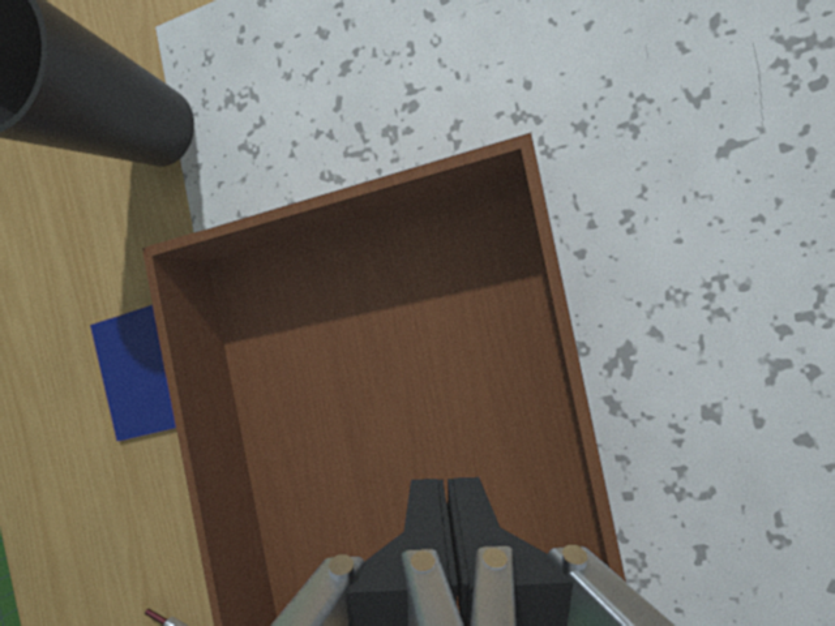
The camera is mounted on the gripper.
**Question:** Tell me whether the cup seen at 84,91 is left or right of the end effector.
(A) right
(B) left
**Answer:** B

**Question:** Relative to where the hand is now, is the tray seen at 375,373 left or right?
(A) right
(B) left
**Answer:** B

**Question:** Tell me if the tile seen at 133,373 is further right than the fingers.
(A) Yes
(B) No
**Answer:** B

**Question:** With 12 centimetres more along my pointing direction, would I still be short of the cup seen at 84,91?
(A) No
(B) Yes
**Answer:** B

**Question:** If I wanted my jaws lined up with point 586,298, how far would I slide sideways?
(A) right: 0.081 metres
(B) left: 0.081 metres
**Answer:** A

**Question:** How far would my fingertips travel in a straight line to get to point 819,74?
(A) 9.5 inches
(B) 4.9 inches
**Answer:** A

